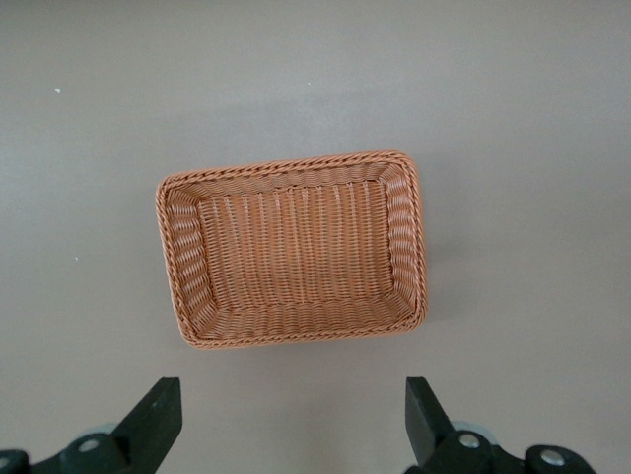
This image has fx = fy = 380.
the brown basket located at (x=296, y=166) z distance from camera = 491 millimeters
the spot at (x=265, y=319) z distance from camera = 560 millimeters
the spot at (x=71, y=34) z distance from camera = 524 millimeters
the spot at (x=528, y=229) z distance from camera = 549 millimeters
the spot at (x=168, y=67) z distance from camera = 528 millimeters
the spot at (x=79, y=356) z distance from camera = 603 millimeters
